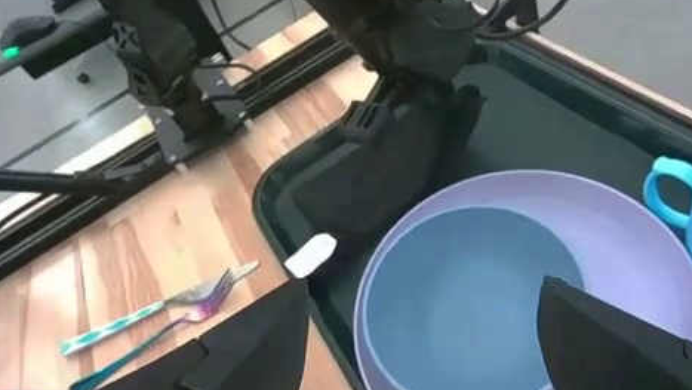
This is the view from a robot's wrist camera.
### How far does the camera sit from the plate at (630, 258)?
The depth is 35.3 centimeters.

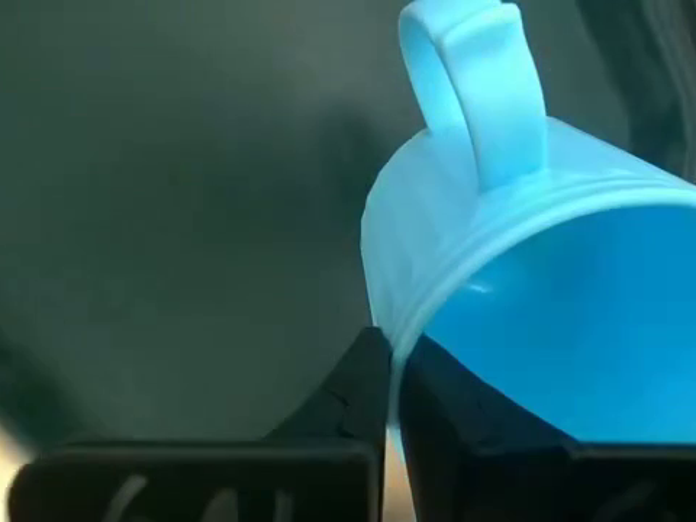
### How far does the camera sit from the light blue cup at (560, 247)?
The depth is 15.1 centimeters.

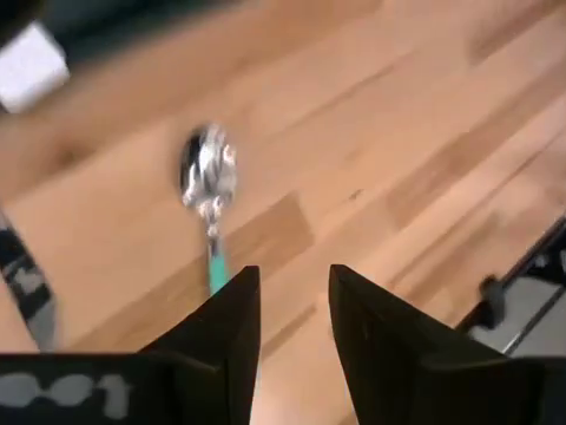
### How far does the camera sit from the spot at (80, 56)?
The depth is 20.1 centimeters.

